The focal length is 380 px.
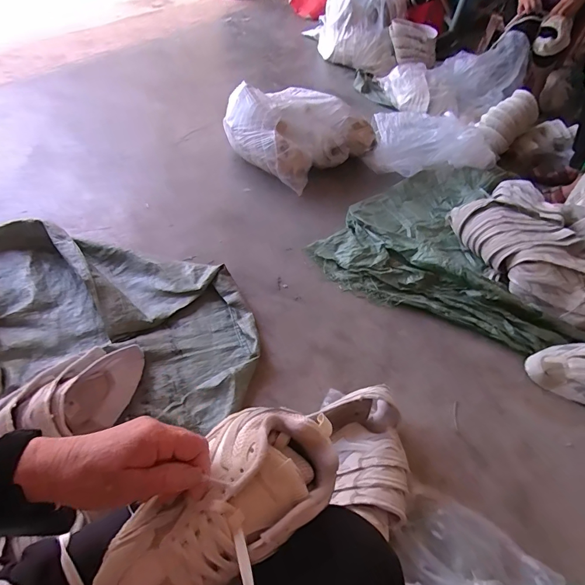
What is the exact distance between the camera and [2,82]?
5.451 ft

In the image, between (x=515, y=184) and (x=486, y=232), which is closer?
(x=486, y=232)

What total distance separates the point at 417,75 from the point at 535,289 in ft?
4.017

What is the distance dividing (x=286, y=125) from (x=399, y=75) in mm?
960

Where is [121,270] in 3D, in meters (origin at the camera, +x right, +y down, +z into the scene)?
(-0.461, -0.059, 1.033)

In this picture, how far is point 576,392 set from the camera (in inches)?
36.54

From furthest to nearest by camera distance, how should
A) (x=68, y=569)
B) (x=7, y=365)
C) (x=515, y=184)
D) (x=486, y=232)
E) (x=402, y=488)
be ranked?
(x=515, y=184), (x=486, y=232), (x=7, y=365), (x=402, y=488), (x=68, y=569)

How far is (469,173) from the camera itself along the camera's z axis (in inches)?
59.02

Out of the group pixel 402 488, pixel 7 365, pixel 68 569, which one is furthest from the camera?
pixel 7 365

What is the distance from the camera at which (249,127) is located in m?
1.311

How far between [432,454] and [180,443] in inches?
26.81

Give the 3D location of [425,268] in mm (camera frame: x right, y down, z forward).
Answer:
(391, -69, 1124)

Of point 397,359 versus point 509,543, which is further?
point 397,359

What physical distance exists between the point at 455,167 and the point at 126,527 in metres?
1.582

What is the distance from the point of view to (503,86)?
6.239ft

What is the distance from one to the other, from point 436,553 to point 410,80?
6.187ft

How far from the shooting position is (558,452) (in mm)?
854

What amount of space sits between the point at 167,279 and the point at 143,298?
7.6 cm

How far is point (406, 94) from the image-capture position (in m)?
1.833

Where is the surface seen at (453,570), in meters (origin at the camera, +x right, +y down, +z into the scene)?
(0.271, 0.467, 0.643)

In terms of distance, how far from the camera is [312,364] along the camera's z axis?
3.005 ft

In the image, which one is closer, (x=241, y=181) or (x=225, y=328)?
(x=225, y=328)

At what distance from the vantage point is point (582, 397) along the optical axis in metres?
0.925
